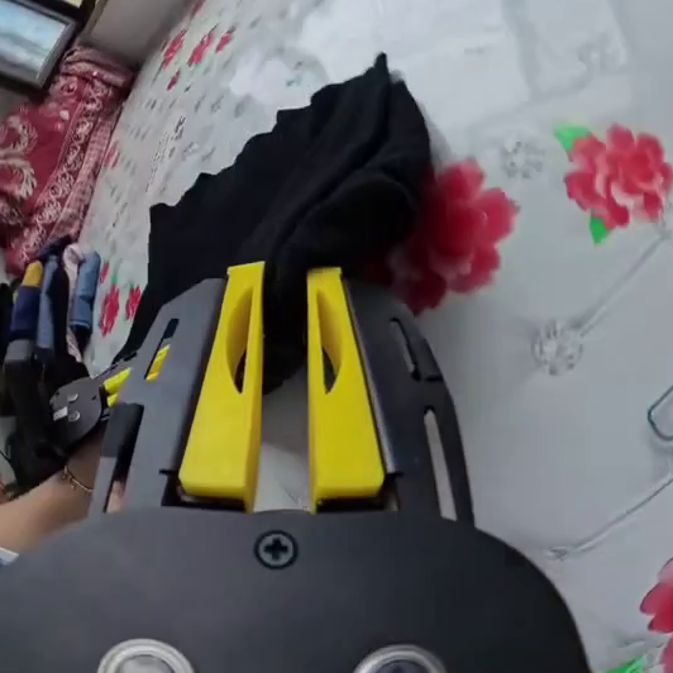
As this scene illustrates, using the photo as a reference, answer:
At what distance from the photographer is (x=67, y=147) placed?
39.81 inches

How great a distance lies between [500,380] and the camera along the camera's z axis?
8.35 inches

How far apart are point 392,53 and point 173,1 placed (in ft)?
4.517

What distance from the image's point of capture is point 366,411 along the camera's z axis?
7.9cm

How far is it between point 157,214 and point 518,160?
549mm

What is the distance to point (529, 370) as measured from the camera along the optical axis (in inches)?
7.97

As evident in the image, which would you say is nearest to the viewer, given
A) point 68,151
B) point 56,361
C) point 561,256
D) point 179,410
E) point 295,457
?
point 179,410

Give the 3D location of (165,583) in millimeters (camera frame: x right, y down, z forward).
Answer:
(-23, 39, 43)

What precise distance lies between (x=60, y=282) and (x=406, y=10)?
2.873 ft

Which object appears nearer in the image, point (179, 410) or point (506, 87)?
point (179, 410)

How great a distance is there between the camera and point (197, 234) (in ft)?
1.421

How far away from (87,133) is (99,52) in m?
0.423

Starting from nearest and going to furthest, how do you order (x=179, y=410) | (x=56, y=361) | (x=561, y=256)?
(x=179, y=410) < (x=561, y=256) < (x=56, y=361)

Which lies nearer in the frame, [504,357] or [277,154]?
[504,357]

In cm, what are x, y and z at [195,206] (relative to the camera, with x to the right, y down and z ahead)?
(-19.8, -18.3, 45.5)

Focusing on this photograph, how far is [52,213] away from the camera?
101.2cm

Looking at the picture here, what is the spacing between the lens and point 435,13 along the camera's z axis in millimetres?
257

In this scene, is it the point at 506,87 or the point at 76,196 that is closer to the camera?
the point at 506,87

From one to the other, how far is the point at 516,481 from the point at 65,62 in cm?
191.3

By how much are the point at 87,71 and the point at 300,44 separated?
1.350 meters

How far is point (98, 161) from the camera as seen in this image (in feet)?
3.607

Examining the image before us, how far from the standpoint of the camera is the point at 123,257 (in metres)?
0.661

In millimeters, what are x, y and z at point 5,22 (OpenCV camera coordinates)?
(-1428, -1386, 682)
